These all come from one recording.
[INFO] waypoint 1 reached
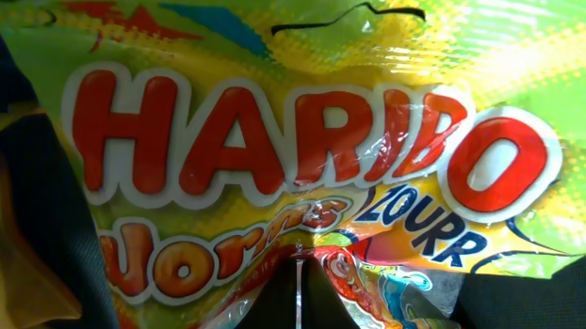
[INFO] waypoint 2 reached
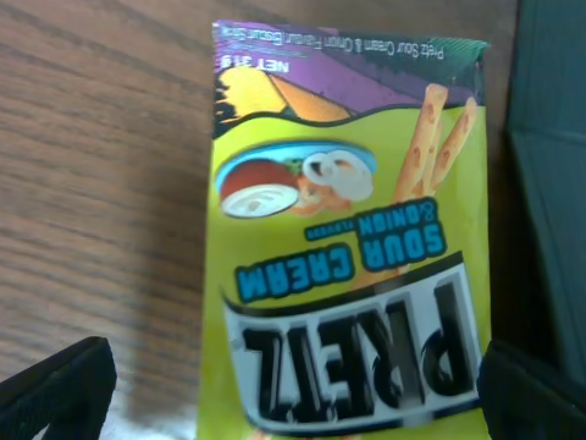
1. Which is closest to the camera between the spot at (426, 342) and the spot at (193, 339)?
The spot at (426, 342)
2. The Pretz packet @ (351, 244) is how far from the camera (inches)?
3.9 inches
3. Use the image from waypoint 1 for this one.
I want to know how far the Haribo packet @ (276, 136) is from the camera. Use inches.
2.2 inches
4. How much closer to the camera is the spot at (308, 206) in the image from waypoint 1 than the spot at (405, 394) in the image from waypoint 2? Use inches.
1.2 inches
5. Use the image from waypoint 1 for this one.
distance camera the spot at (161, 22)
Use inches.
2.1 inches
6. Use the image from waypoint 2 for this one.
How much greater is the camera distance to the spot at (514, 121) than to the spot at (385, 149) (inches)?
1.5 inches
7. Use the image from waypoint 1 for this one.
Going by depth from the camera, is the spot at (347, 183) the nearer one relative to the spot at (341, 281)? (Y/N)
Y
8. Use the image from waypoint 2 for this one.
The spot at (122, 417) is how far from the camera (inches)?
4.8 inches
